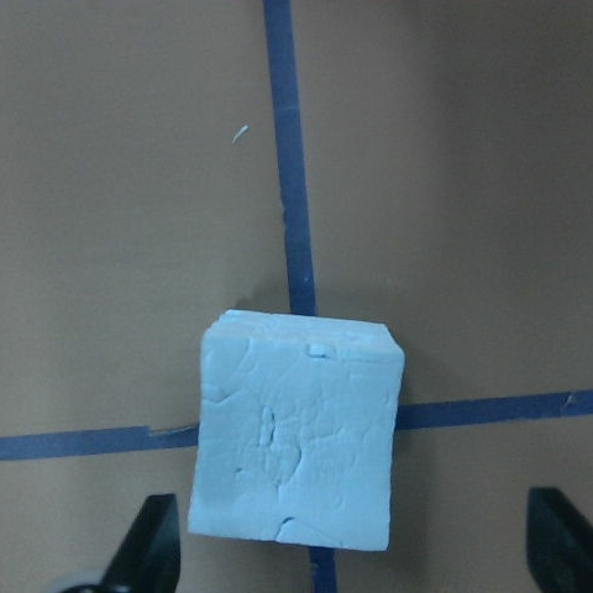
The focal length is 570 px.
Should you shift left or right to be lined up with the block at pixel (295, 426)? left
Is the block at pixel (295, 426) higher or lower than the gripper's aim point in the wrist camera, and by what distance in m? up 0.024 m
